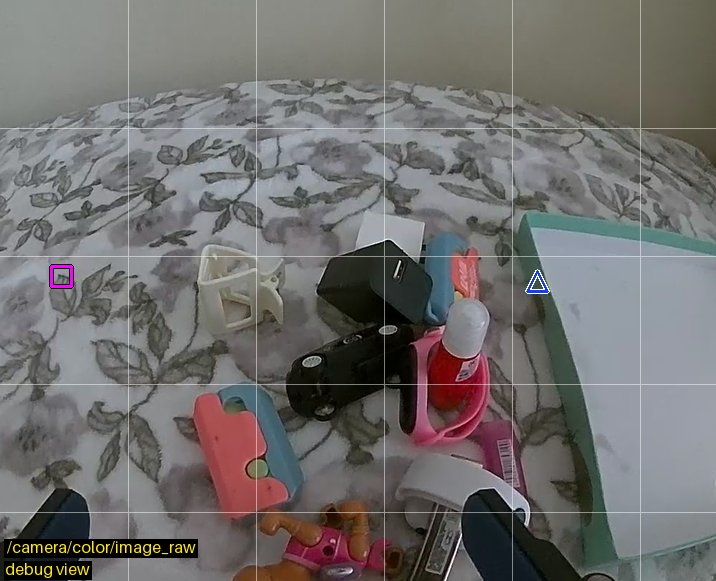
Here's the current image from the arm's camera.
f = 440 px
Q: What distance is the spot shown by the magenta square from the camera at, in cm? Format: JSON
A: {"estimate_cm": 30.1}
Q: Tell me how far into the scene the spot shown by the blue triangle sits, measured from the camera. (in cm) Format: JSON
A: {"estimate_cm": 27.9}
